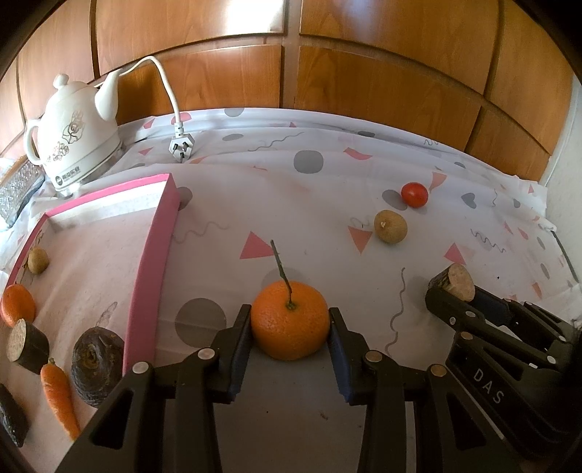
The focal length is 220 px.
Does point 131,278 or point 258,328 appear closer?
point 258,328

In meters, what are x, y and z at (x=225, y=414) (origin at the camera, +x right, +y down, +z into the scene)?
(-0.031, 0.078, 0.084)

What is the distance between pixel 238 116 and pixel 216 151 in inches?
3.42

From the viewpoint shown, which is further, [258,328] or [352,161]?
[352,161]

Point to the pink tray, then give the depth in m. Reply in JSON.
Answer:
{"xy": [153, 262], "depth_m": 0.113}

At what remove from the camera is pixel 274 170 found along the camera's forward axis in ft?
0.69

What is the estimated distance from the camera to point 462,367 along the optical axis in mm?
65

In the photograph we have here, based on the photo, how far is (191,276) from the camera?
13.2 cm

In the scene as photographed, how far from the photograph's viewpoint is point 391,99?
0.932 ft

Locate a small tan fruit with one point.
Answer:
[37, 260]

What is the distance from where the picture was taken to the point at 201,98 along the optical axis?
0.960 feet

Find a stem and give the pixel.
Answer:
[283, 274]

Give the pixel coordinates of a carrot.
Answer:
(60, 397)

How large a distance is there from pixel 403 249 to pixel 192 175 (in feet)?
0.66

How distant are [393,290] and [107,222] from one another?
251 millimetres

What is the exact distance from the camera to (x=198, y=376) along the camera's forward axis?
2.46 inches

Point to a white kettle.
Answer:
[75,136]

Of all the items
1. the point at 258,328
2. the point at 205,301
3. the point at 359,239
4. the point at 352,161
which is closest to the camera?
the point at 258,328

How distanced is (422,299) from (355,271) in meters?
0.06

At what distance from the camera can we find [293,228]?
168 millimetres

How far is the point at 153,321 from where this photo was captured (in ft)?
0.33

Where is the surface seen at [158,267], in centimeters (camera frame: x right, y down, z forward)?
(-8.0, 0.9, 11.9)

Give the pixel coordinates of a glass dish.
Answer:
(16, 187)
